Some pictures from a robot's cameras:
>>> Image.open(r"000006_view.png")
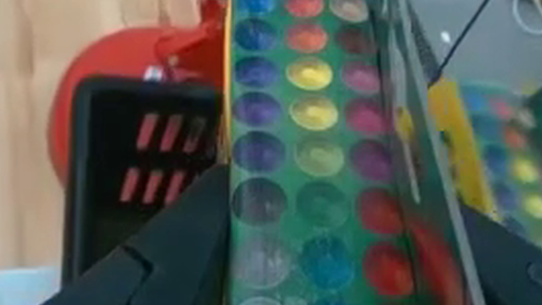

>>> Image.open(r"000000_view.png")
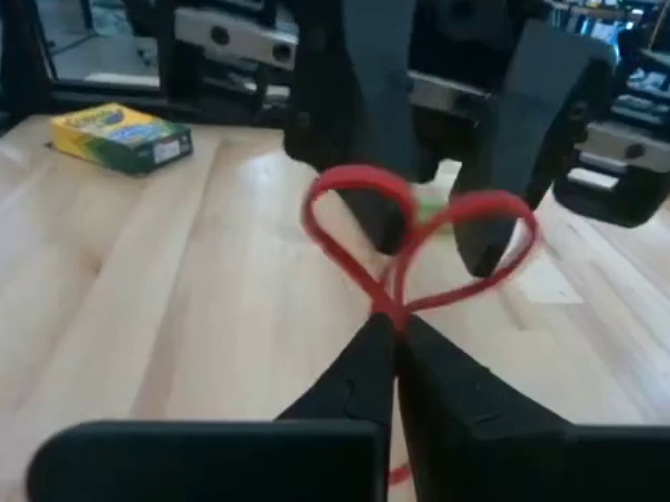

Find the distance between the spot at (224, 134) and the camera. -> 499 mm
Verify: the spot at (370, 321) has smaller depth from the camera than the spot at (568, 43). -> Yes
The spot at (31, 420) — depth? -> 200 mm
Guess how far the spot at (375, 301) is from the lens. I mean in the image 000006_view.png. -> 80 mm
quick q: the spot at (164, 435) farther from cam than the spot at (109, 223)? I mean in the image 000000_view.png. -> No
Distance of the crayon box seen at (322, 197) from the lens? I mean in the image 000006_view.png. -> 87 mm
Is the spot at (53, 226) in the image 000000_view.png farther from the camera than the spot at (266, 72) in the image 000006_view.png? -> Yes
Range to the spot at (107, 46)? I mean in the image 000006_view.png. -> 390 mm
